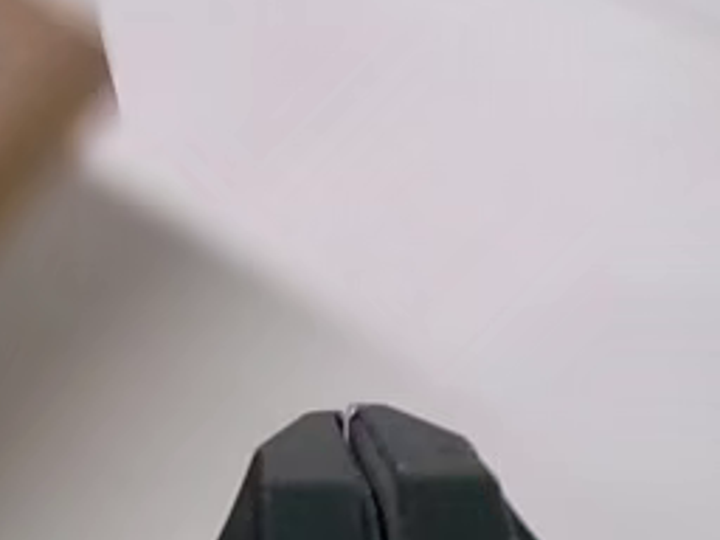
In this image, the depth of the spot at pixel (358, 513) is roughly 7.3 cm.
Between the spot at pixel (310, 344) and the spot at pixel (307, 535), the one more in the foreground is the spot at pixel (307, 535).
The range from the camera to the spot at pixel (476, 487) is 7.4 cm.
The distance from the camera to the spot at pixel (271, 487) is 7.4 cm.
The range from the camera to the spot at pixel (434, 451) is 7.9 cm.
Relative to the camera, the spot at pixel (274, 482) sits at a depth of 7.4 cm.
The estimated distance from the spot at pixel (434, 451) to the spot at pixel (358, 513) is 0.9 cm.
